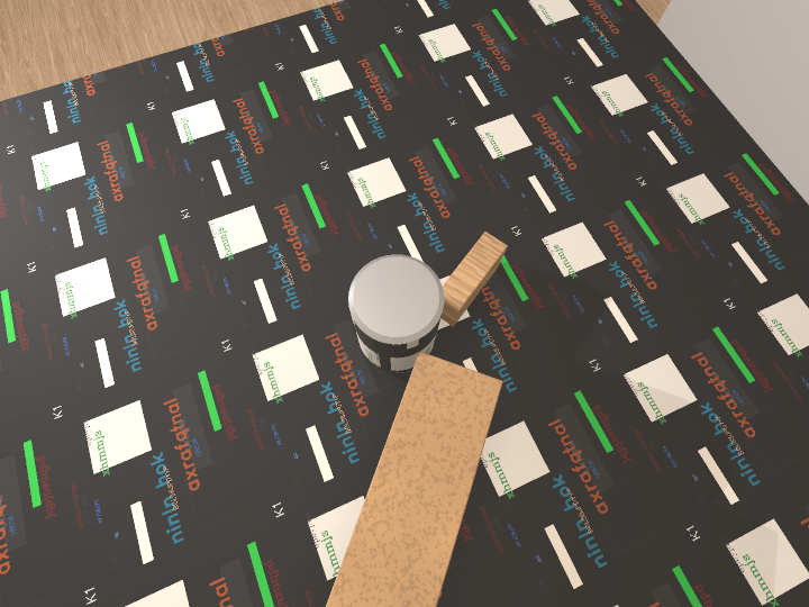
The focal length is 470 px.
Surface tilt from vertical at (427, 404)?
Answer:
90 degrees
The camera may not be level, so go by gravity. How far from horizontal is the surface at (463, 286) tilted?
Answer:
0 degrees
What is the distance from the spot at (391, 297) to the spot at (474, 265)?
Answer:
4.3 in
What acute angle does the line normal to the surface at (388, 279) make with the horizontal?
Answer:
90 degrees
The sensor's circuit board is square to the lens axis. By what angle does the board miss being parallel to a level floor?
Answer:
20 degrees
